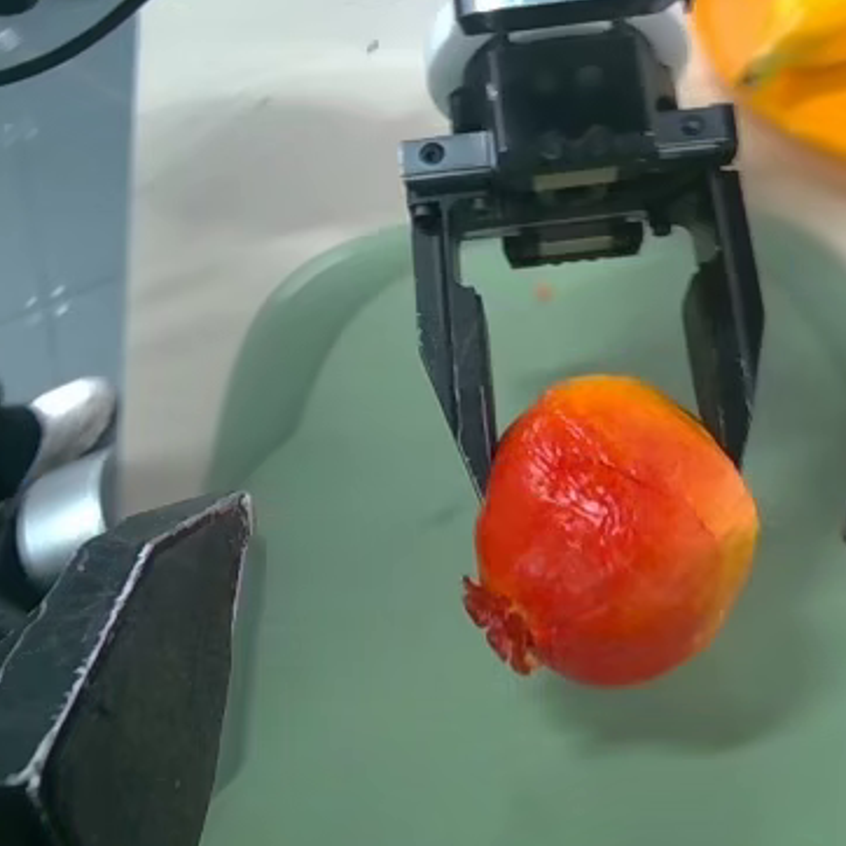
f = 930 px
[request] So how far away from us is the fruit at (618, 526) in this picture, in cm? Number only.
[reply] 17.7
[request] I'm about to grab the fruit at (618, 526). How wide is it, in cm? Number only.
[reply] 5.6
